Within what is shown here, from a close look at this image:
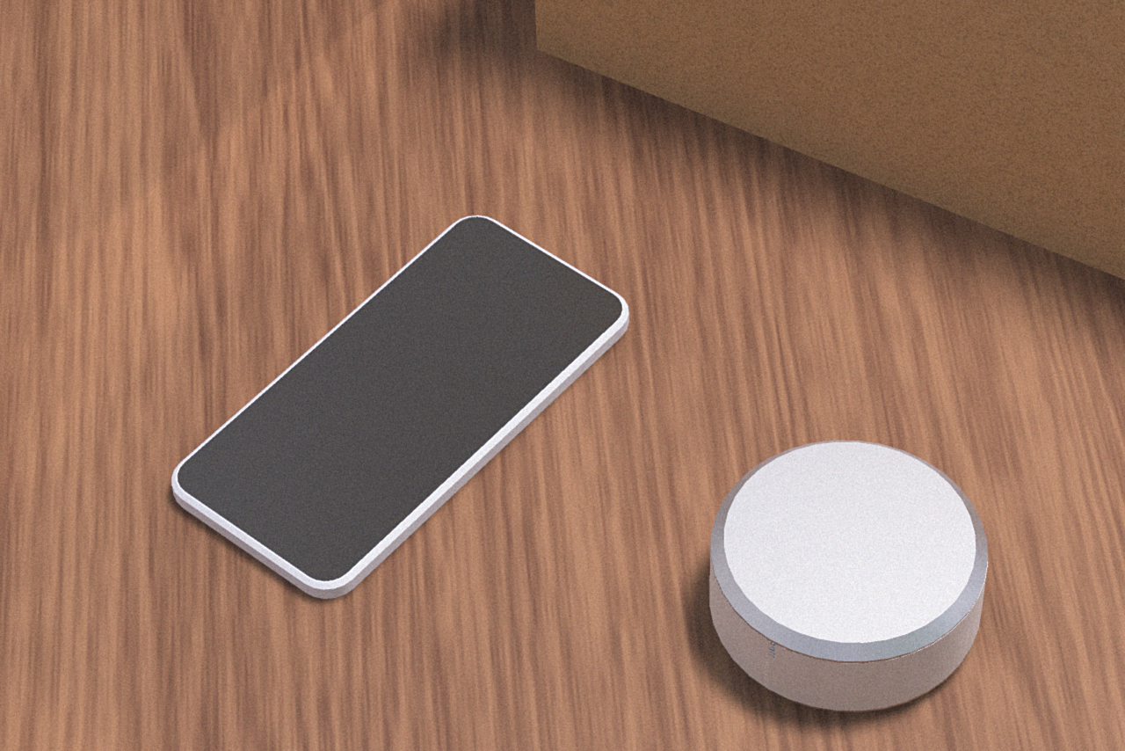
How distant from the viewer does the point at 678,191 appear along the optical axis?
1111mm

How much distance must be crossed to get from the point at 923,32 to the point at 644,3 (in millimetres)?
112

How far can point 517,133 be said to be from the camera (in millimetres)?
1131

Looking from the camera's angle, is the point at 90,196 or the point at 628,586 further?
the point at 90,196

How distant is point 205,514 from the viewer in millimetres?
1015

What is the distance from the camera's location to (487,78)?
1149 mm

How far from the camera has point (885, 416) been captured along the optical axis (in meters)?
1.043

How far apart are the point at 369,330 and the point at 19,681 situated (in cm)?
17.1

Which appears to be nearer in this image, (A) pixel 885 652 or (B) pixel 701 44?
(A) pixel 885 652

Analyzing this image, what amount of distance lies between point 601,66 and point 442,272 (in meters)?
0.117

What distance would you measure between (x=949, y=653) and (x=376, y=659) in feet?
0.582

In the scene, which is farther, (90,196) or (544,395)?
(90,196)

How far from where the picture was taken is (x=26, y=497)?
3.378 ft

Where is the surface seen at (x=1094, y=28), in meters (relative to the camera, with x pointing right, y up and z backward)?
(0.169, 0.110, -1.005)

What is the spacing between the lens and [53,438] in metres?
1.045

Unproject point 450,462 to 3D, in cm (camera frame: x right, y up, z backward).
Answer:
(-3.6, -2.8, -102.4)

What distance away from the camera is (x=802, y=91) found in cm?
109.9
